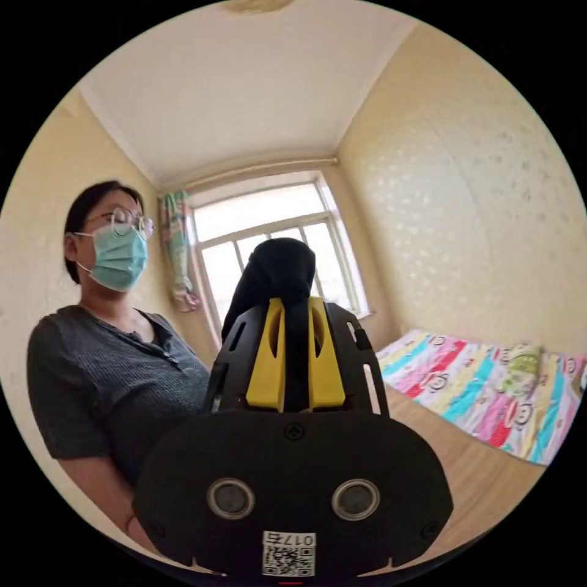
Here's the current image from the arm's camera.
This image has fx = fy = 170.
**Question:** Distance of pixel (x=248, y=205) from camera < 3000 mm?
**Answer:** Yes

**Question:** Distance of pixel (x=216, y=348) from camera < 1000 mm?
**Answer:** No

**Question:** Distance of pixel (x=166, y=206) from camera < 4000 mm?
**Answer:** Yes

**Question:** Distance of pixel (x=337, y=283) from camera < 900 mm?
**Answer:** No

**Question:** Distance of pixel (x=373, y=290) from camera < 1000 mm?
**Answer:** No

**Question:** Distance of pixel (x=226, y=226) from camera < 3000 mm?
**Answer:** Yes

